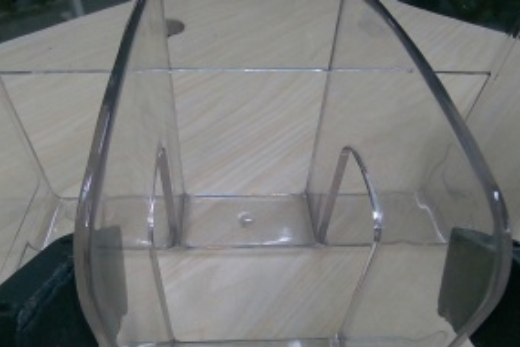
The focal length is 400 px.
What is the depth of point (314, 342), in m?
0.19
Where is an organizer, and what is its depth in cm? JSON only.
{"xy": [270, 218], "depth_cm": 24.0}
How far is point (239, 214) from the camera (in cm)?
24.2
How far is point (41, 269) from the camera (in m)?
0.07
